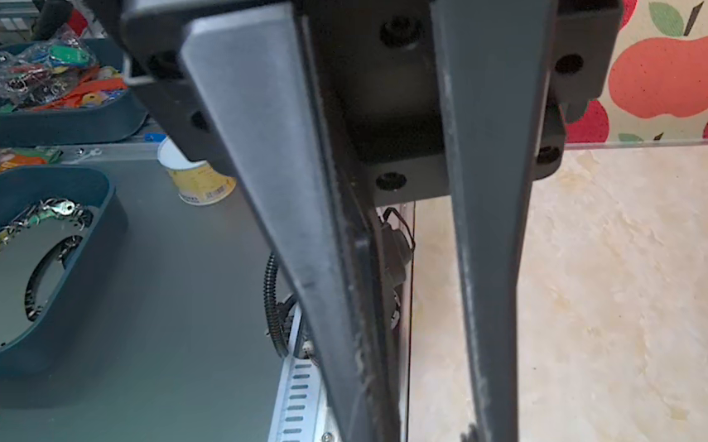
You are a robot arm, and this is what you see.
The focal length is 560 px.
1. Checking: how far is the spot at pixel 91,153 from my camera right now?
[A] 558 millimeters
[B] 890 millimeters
B
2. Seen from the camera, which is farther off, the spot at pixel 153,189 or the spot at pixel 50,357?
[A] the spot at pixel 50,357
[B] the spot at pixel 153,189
B
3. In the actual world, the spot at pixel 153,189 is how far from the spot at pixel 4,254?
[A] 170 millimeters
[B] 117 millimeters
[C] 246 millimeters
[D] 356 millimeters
A
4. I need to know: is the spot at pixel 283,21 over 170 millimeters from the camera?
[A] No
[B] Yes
A
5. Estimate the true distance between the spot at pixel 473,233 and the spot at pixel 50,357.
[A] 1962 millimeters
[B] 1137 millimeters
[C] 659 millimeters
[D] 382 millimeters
C
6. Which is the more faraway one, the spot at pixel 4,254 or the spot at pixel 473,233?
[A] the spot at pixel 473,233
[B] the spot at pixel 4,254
B
